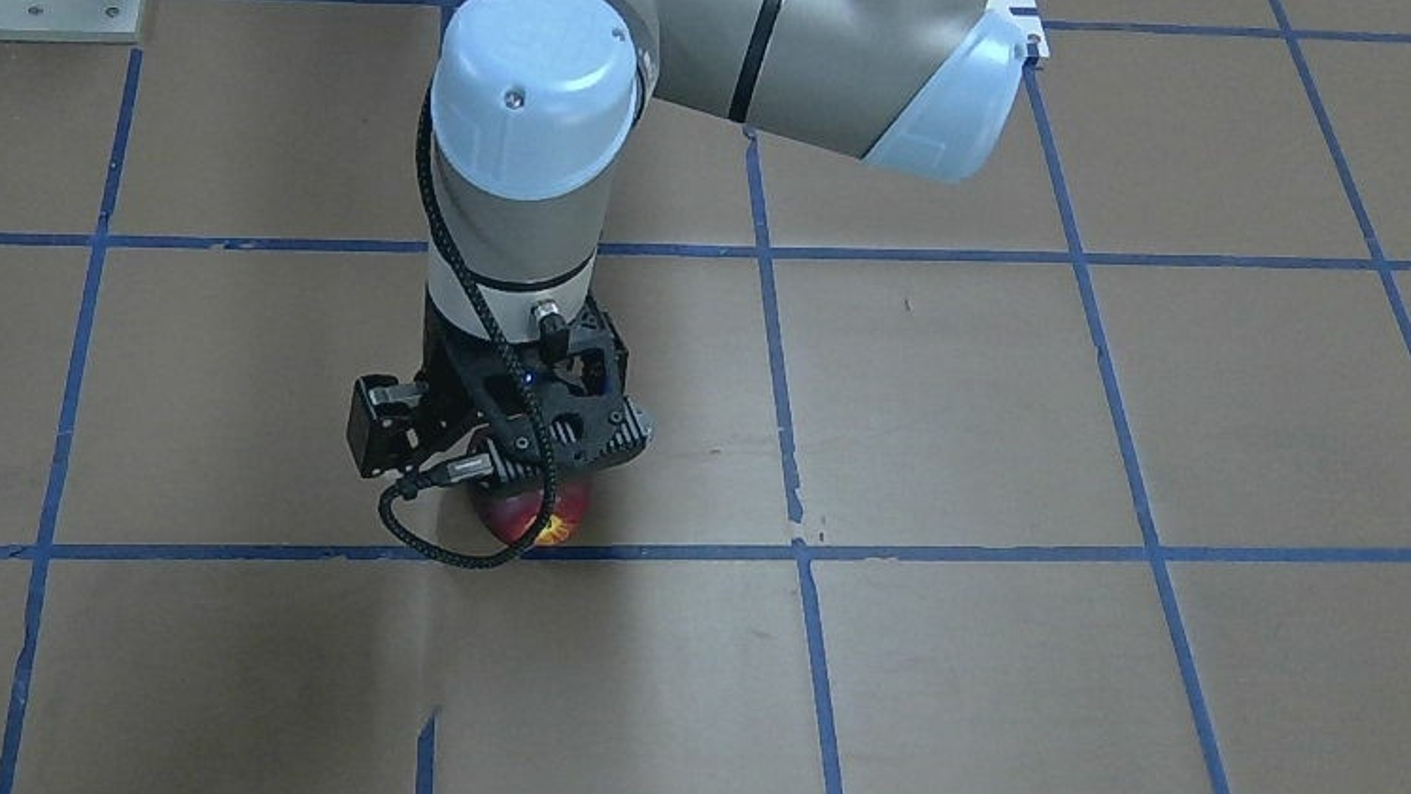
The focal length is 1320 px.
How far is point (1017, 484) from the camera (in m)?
0.899
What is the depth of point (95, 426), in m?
0.893
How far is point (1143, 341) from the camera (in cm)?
95.4
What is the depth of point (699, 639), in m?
0.833
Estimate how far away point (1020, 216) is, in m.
1.012
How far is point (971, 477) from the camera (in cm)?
90.0
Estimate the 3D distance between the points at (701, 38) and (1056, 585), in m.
0.499
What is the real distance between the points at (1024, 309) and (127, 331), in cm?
64.9
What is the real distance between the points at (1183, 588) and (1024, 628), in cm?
11.4
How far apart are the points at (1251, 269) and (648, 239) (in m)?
0.457
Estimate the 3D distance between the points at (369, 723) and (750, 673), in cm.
23.8
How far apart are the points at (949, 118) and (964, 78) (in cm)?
1.7
